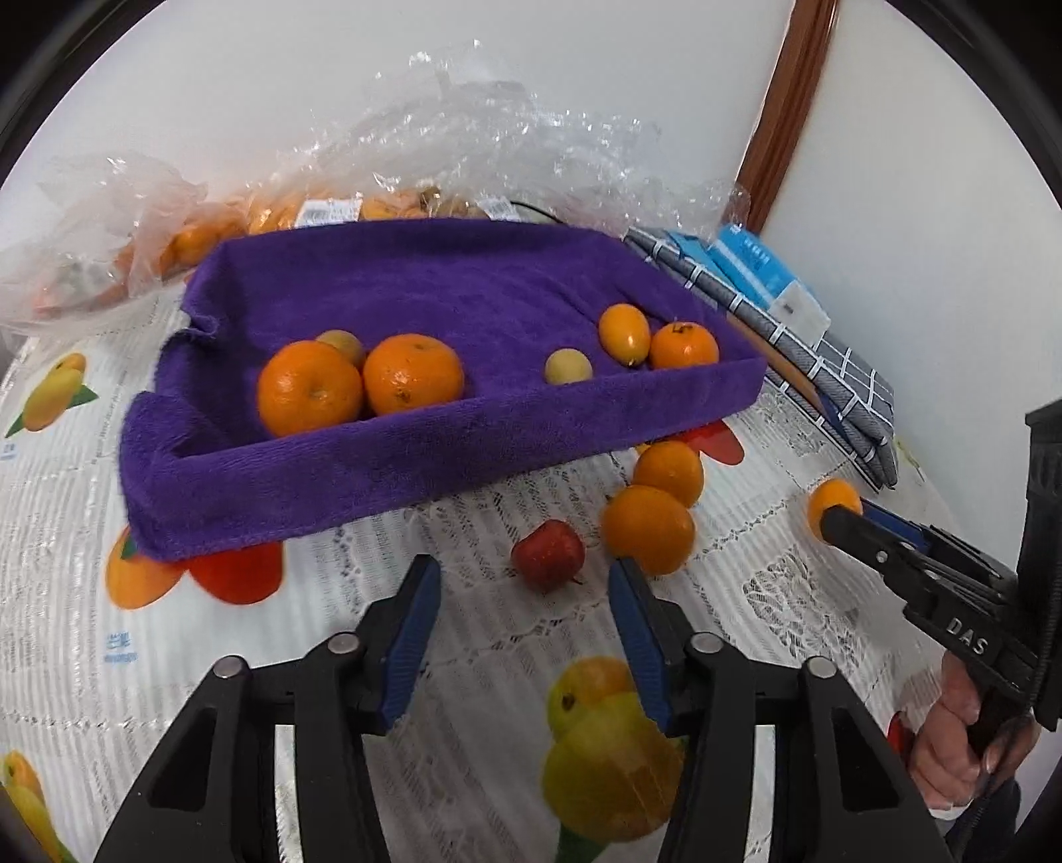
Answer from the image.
A rangefinder aimed at the small red fruit located at (551, 555) accidentally measured the pale fruit located at (565, 366) instead. Is the resulting reading for the small red fruit located at (551, 555) too high or too low?
too high
If motion from the small red fruit located at (551, 555)'s position to the large orange located at (307, 388)'s position continued one more equal step, would it end up to the left or right of the large orange located at (307, 388)?
left
A person stands opposite the camera, facing it. Is 'reach left from the pale fruit located at (565, 366)' the right advice for getting the large orange located at (307, 388)?
no
